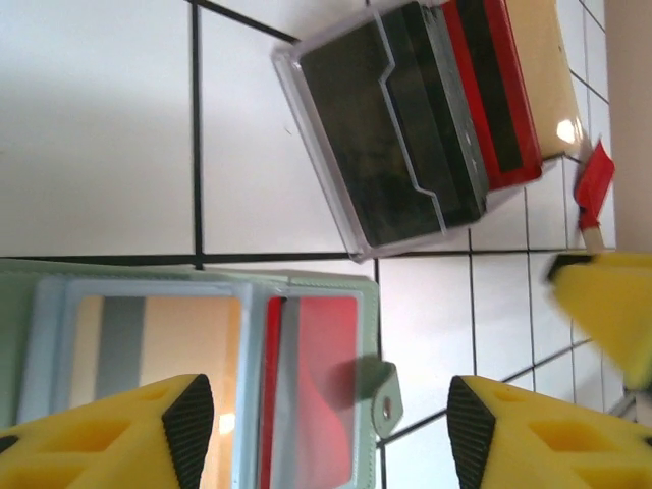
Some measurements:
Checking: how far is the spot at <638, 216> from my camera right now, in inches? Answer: 22.0 in
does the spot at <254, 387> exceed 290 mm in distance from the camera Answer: no
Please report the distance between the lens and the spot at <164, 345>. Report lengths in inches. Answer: 5.3 in
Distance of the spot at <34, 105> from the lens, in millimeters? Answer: 119 mm
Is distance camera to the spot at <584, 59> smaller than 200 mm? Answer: no
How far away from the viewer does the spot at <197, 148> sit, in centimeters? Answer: 15.2 cm
